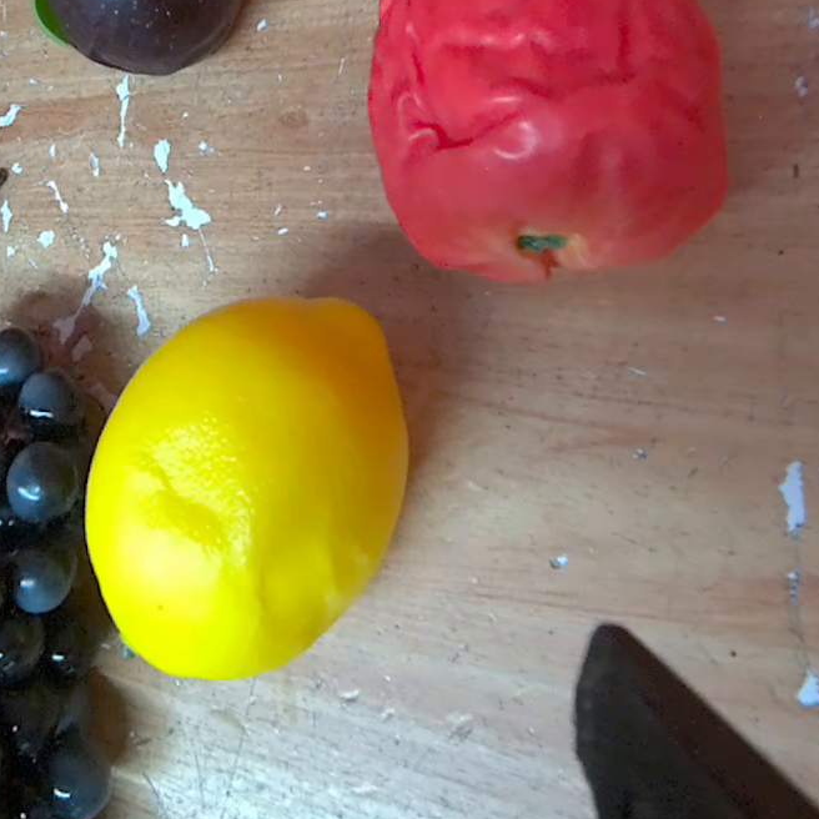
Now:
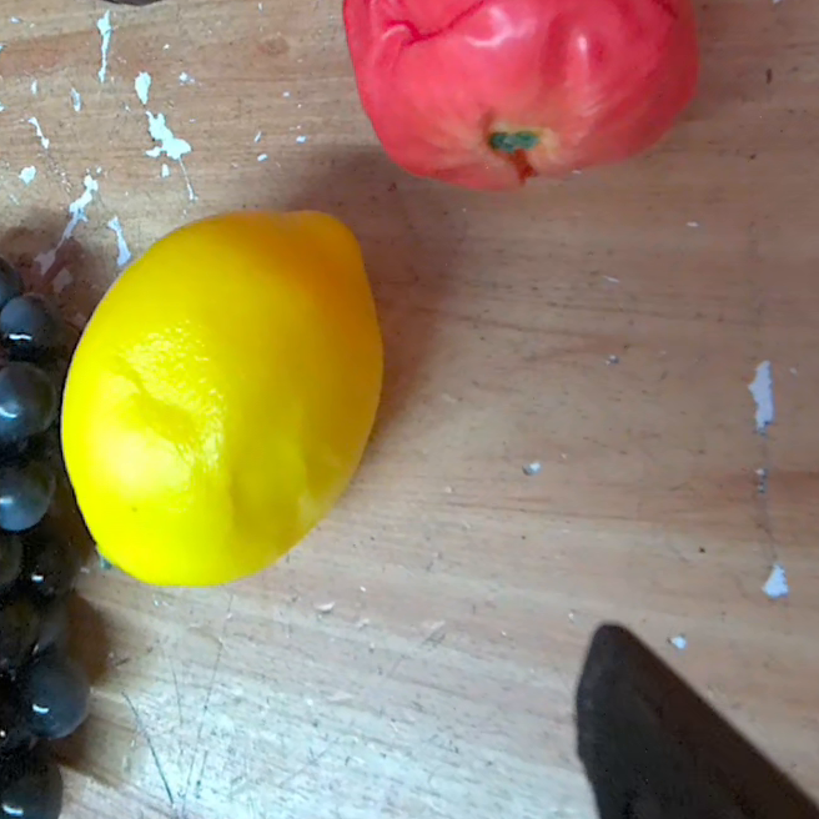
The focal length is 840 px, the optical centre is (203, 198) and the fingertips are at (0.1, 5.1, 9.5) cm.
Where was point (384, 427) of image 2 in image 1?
[408, 513]
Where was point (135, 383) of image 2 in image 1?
[161, 480]
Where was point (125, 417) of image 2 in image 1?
[151, 514]
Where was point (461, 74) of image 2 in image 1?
[490, 183]
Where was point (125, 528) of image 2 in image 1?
[150, 625]
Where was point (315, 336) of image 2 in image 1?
[341, 435]
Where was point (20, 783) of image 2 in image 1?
out of view
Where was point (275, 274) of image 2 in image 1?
[300, 370]
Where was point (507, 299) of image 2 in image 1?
[532, 386]
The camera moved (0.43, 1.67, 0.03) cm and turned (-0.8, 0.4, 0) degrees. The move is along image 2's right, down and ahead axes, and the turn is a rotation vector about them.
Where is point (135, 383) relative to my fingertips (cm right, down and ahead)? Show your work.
Same point in image 1: (161, 480)
Lens distortion: small, but non-square pixels can throw off triangulation
Estimated depth ≈ 17.9 cm
Right of the camera ≈ -1.4 cm
Down from the camera ≈ 3.7 cm
From the fingertips = (right, down, depth) − fingertips = (-1.4, 3.7, 17.9) − (0.1, 5.1, 9.5) = (-1.5, -1.4, 8.4) cm
Between the fingers? no
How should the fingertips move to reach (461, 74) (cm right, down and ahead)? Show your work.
Same point in image 1: (490, 183)
Lens distortion: small
Corrected for the turn = (490, 183) rotated by (0.8, -0.4, 0) degrees = (484, 171)
Shift in y = 171 − 74 = 97 px
Pixels from centre = 171 − 198 = -27 px
Depth = (focal length × move down − pixels from centre × move ahead) / shift = (840 × 1.67 − (-27) × 0.03) / 97 = (1402.8 − (-0.81)) / 97 = 1403.61 / 97 = 14.5 cm
Right of the camera = (x − centre x) × depth / focal length = (461 − 203) × 14.5 / 840 = 4.5 cm
Down from the camera = (y − centre y) × depth / focal length = (74 − 198) × 14.5 / 840 = -2.1 cm
From the fingertips = (right, down, depth) − fingertips = (4.5, -2.1, 14.5) − (0.1, 5.1, 9.5) = (4.4, -7.2, 5.0) cm
Between the fingers? no
